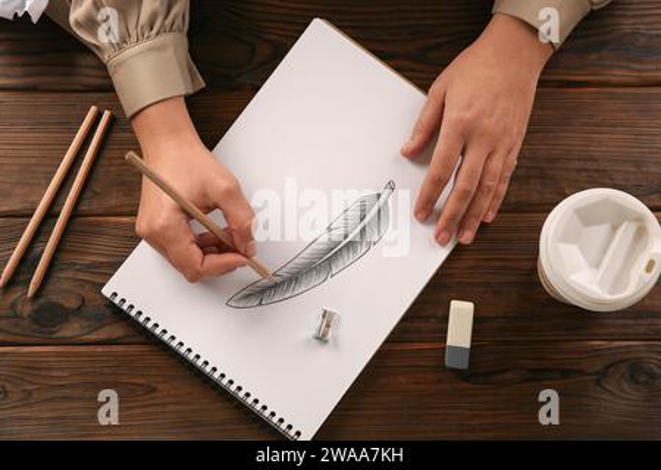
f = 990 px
I need the width of the white eraser at <459, 334>.
0.019 metres
Check the length of the wooden pencil at <69, 204>.
0.180 metres
How long is the spiral binding at <209, 370> at its longest point?
0.204 metres
How much distance separates the camera from the white eraser at <459, 334>?
0.865 metres
How long is the white eraser at <459, 334> in actual size?
0.058 metres
